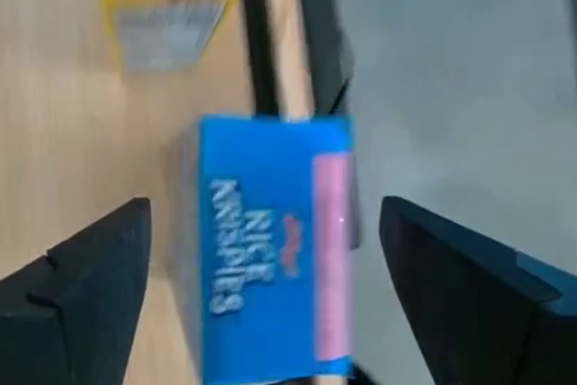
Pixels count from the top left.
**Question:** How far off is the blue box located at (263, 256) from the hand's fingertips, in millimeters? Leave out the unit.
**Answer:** 16

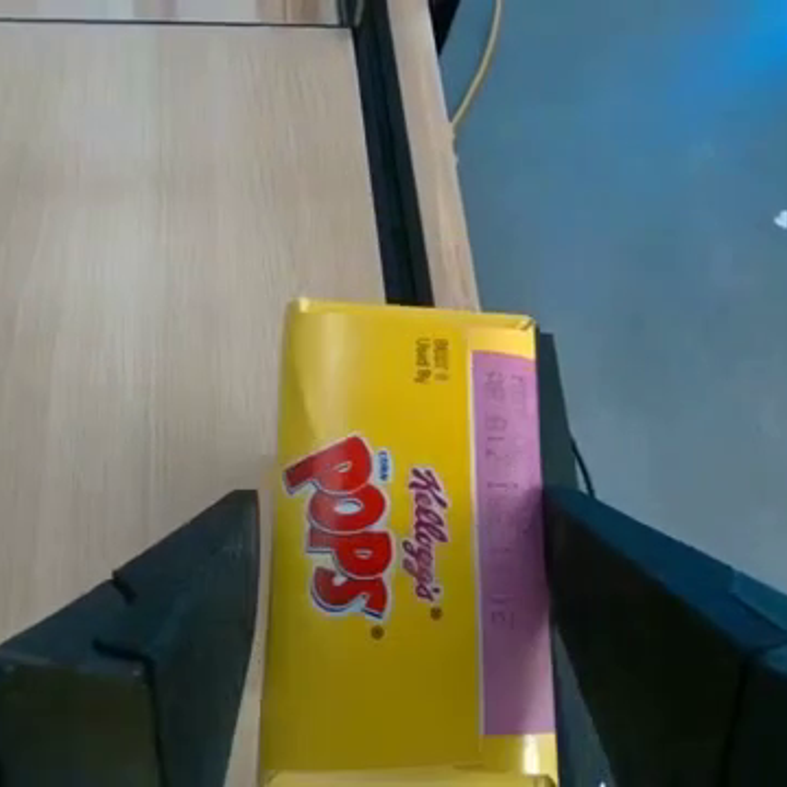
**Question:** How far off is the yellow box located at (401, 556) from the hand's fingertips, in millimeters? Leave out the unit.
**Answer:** 12

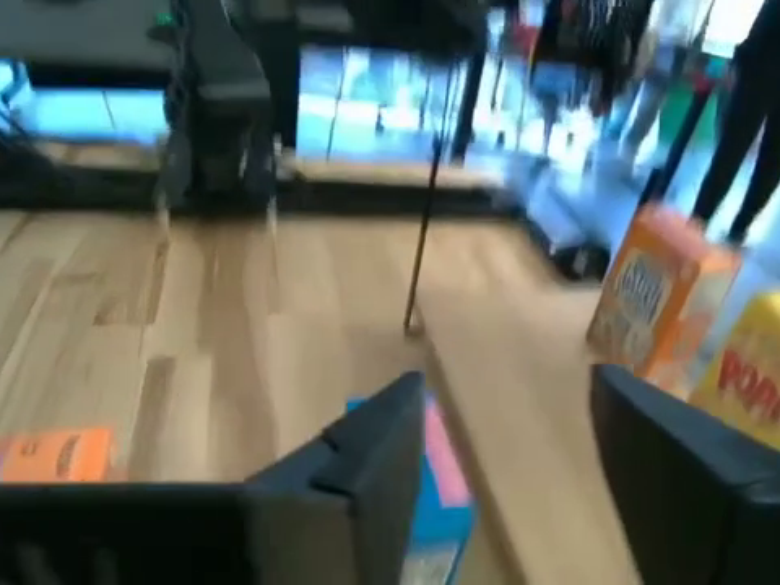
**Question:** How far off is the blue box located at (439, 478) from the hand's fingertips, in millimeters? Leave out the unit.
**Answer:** 125

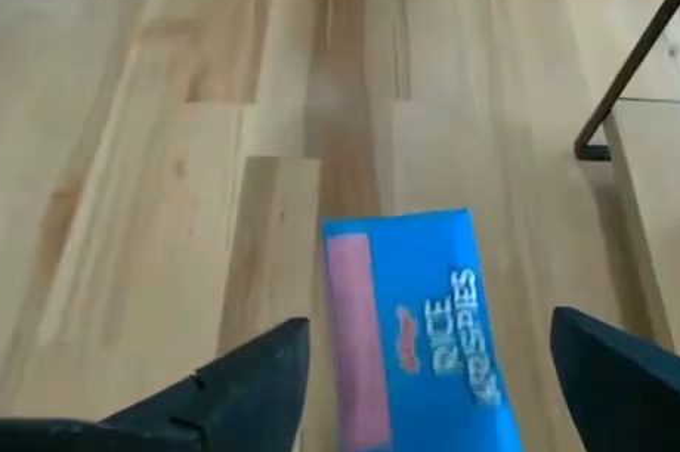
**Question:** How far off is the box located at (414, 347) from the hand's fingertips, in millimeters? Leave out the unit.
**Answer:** 12

